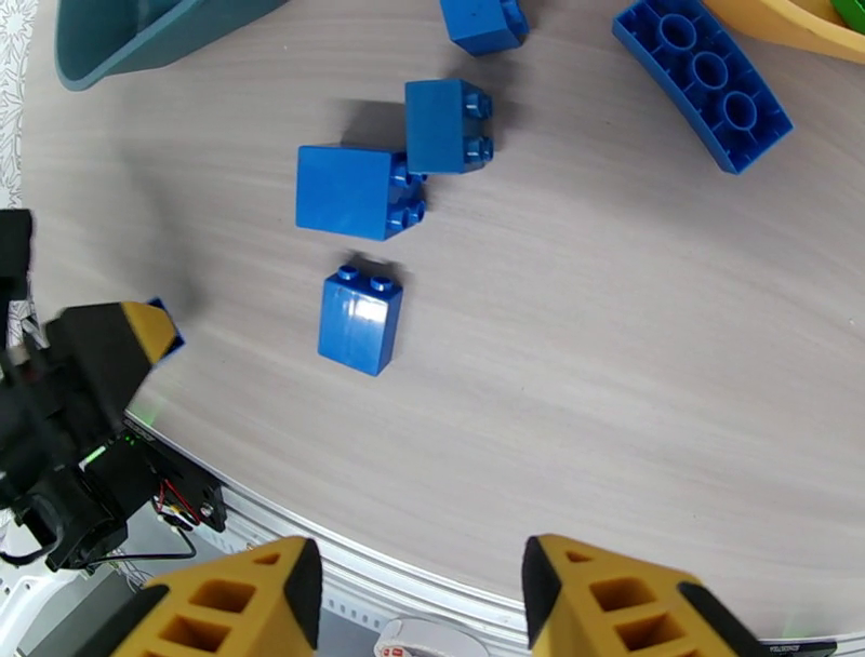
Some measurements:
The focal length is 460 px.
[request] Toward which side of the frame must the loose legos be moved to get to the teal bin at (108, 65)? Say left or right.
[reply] left
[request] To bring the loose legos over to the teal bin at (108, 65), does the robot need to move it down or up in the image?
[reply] up
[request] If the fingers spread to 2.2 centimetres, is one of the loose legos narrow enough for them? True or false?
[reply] false
